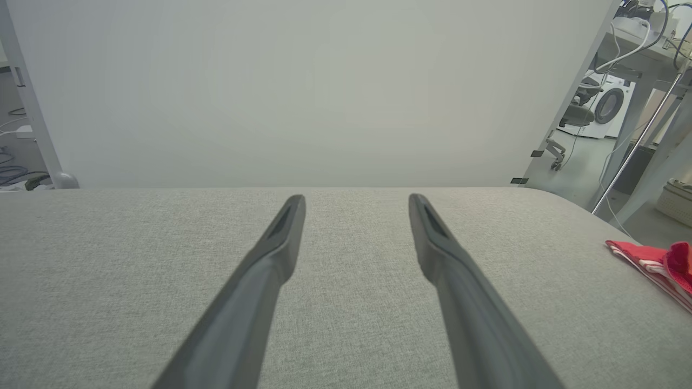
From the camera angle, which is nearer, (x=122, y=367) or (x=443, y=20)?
(x=122, y=367)

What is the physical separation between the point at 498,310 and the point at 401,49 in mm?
576

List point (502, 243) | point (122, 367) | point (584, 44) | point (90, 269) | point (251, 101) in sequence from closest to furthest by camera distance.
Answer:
point (122, 367) < point (90, 269) < point (502, 243) < point (251, 101) < point (584, 44)

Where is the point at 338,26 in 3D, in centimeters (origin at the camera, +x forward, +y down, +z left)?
(49.6, -30.0, 1.4)

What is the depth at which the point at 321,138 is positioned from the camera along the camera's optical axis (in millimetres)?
606

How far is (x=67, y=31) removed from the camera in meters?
0.419

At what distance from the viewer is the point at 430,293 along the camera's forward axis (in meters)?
0.255

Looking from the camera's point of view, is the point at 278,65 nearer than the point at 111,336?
No

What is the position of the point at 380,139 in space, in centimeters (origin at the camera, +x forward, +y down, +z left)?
(63.7, -10.9, -8.5)

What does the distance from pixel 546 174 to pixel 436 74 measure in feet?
6.044

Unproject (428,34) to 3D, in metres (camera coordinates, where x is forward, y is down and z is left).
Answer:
(0.535, -0.307, -0.169)

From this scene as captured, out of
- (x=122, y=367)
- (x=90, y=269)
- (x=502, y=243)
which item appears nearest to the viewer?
(x=122, y=367)

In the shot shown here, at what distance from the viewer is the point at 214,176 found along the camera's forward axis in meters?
0.605

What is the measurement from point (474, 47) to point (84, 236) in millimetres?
716

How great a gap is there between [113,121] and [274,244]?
2.074ft

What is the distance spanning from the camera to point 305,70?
527mm

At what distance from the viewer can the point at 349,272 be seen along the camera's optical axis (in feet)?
0.861

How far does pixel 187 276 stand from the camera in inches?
9.06

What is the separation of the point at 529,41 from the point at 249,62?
608 millimetres

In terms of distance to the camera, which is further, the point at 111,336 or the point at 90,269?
the point at 90,269

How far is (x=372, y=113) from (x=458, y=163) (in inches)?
11.72

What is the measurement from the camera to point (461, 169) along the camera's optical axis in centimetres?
73.7

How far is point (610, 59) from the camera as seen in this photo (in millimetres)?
794
